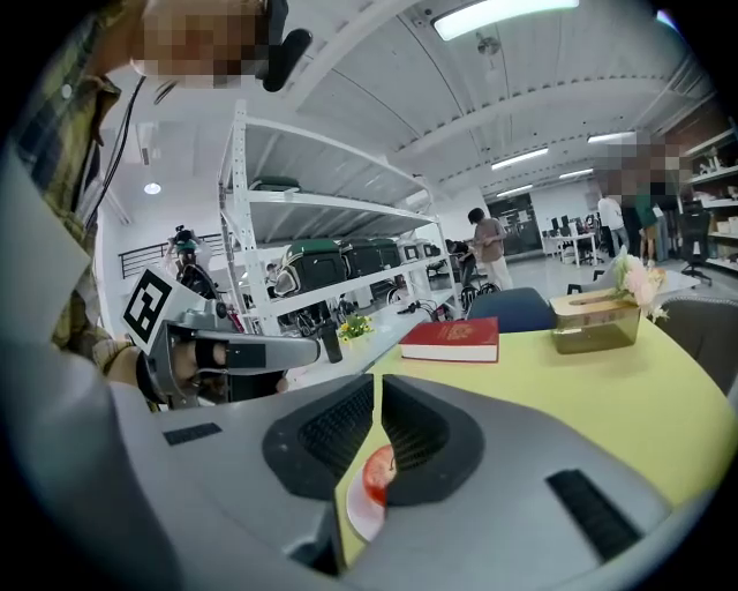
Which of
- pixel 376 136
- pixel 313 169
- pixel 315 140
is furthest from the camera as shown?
pixel 376 136

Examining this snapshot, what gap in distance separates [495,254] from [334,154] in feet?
7.966

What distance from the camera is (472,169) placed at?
325.8 centimetres

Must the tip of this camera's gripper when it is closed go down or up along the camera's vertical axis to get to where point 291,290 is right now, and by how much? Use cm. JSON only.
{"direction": "up", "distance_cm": 5.8}

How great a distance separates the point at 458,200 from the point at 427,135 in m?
3.076

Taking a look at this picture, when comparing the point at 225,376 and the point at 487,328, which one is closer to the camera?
the point at 225,376

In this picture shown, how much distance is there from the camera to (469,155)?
2.703 meters

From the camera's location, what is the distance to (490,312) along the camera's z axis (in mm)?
658

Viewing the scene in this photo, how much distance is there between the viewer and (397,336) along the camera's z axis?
101.9 centimetres

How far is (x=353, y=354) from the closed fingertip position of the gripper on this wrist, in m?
0.797

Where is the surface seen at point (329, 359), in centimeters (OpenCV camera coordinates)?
(-21.8, 33.5, 80.9)

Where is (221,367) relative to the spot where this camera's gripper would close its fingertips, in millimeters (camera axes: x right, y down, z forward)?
(-119, 10, 4)

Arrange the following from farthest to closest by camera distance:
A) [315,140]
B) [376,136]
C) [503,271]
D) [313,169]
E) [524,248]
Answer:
[524,248] > [503,271] > [376,136] > [313,169] > [315,140]

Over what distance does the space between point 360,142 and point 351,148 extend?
52.73 inches

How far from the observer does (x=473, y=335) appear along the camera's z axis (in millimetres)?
415

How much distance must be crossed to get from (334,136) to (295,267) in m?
1.818

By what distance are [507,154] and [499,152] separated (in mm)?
267

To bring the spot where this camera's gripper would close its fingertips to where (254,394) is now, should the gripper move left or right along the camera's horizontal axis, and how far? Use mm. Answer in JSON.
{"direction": "left", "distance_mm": 125}

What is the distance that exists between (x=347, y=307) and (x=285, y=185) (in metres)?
2.710

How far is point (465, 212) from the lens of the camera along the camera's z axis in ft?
15.003

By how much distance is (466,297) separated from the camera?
8.530ft

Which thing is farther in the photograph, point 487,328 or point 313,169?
point 313,169

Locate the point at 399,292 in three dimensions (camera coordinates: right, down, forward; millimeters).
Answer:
(370, 16, 2464)

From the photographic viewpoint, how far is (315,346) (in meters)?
0.151

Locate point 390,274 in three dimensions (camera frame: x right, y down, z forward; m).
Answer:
(0.101, -0.105, 1.043)

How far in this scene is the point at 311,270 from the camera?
73.4 cm

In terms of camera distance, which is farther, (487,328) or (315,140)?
(315,140)
